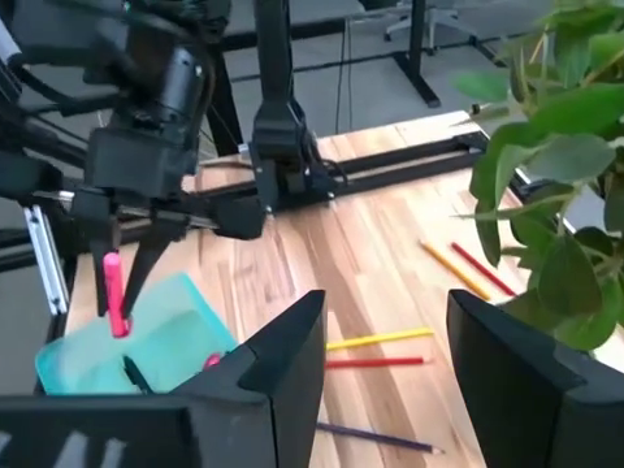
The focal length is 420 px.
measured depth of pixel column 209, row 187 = 79.3 centimetres.
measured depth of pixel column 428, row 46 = 315.3 centimetres.
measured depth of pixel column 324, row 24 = 99.7 centimetres.
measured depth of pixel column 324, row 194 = 72.4 centimetres.
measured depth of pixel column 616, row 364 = 48.2 centimetres.
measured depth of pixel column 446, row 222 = 67.6 centimetres.
